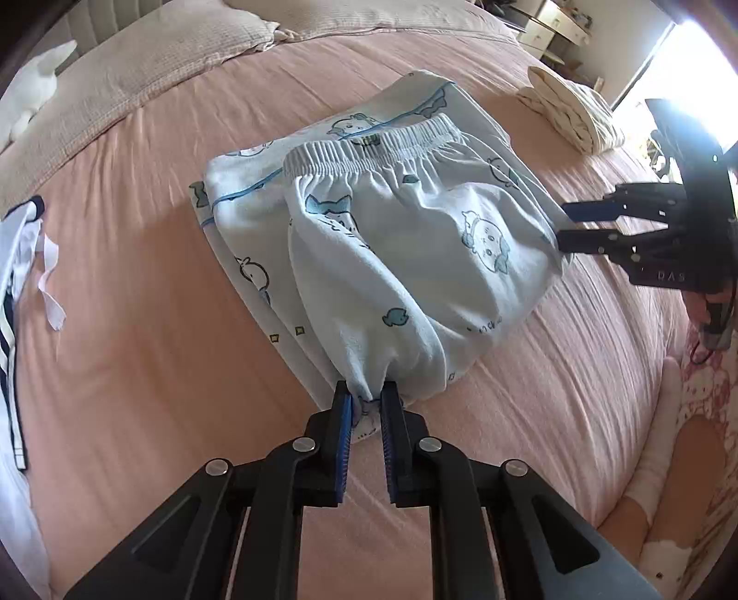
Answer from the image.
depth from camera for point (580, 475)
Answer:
It's about 12.9 cm away.
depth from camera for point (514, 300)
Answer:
It's about 13.2 cm away.
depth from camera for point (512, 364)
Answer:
It's about 14.4 cm away.
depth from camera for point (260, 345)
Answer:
It's about 13.0 cm away.
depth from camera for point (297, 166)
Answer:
It's about 12.9 cm away.
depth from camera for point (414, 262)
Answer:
It's about 12.9 cm away.
